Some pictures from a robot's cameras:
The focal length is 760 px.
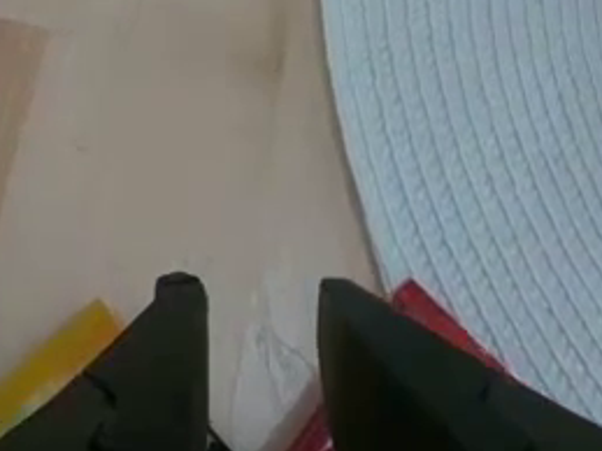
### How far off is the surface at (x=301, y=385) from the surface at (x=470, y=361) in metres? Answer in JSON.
{"estimate_m": 0.068}

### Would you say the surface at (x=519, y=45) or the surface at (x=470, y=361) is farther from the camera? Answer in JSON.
{"estimate": "surface at (x=519, y=45)"}

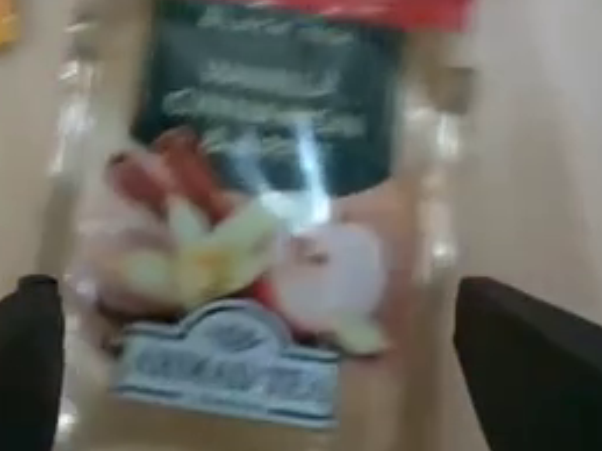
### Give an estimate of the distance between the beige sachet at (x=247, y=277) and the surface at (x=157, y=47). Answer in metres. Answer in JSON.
{"estimate_m": 0.037}

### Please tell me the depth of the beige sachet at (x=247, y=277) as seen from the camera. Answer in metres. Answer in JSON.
{"estimate_m": 0.113}

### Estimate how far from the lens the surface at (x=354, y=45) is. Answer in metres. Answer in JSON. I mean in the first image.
{"estimate_m": 0.172}

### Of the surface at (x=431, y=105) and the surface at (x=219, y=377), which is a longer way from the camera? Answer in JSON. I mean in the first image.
{"estimate": "surface at (x=431, y=105)"}

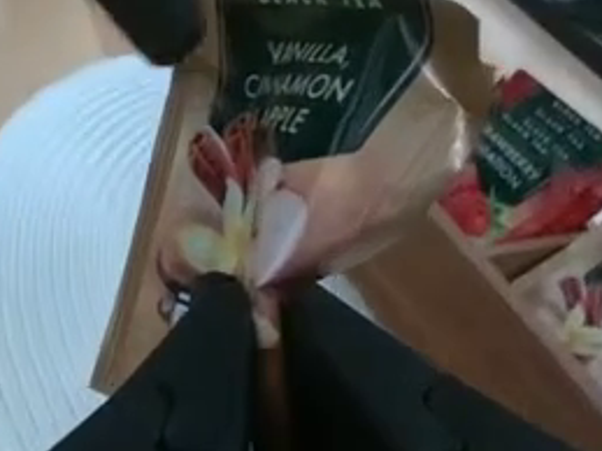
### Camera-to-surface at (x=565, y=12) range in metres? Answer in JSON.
{"estimate_m": 0.627}

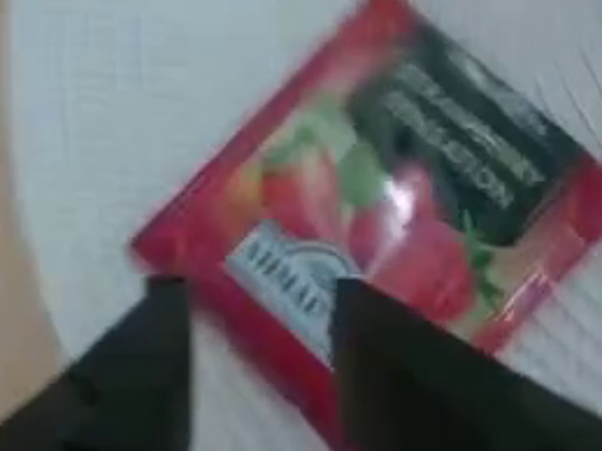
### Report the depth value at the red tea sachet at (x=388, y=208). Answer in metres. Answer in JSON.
{"estimate_m": 0.153}

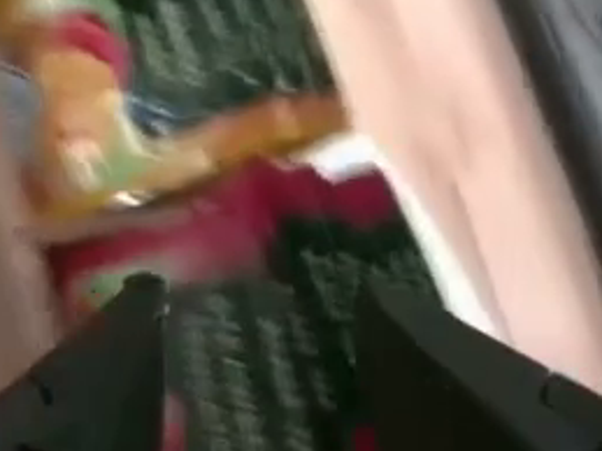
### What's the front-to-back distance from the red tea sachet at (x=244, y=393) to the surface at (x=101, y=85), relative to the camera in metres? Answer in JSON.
{"estimate_m": 0.032}

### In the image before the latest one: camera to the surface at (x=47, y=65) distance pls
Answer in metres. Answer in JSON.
{"estimate_m": 0.155}

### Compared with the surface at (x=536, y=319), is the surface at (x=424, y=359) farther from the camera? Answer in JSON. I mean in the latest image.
{"estimate": false}

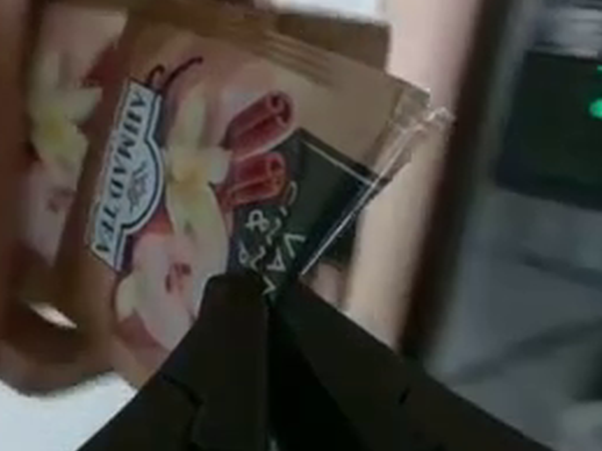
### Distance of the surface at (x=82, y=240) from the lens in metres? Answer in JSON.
{"estimate_m": 0.141}

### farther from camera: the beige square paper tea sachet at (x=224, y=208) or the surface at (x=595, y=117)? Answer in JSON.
{"estimate": "surface at (x=595, y=117)"}

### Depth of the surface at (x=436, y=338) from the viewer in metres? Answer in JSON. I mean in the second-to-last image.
{"estimate_m": 0.088}

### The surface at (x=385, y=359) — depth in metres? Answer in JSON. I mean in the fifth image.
{"estimate_m": 0.098}

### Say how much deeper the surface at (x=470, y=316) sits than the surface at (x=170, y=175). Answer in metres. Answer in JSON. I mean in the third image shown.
{"estimate_m": 0.149}

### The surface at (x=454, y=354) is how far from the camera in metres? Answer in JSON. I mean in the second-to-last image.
{"estimate_m": 0.084}

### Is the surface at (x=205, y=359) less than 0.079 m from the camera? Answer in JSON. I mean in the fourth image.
{"estimate": false}

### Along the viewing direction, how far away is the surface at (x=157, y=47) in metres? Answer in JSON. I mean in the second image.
{"estimate_m": 0.112}

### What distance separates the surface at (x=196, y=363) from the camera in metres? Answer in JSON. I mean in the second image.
{"estimate_m": 0.113}

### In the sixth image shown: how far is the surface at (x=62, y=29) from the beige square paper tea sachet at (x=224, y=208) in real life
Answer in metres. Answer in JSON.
{"estimate_m": 0.049}

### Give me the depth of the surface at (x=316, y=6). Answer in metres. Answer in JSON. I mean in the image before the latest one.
{"estimate_m": 0.319}

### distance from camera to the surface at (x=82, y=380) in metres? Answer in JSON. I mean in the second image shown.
{"estimate_m": 0.111}

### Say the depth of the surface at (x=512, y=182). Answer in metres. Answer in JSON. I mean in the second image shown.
{"estimate_m": 0.118}

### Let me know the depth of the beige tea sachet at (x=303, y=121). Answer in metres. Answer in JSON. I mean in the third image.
{"estimate_m": 0.112}

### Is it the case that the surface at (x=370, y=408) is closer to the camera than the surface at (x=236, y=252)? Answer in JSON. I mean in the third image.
{"estimate": true}

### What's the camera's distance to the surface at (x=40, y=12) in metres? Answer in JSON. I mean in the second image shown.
{"estimate_m": 0.111}

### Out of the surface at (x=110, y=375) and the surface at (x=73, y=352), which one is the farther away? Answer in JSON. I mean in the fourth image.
{"estimate": "surface at (x=73, y=352)"}

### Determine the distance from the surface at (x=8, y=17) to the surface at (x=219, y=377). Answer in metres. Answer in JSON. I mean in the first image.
{"estimate_m": 0.083}

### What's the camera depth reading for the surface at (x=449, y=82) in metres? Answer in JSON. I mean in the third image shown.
{"estimate_m": 0.113}

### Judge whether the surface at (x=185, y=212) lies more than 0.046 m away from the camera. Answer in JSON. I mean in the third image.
{"estimate": true}

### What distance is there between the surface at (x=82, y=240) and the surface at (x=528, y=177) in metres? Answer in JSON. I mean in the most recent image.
{"estimate_m": 2.842}

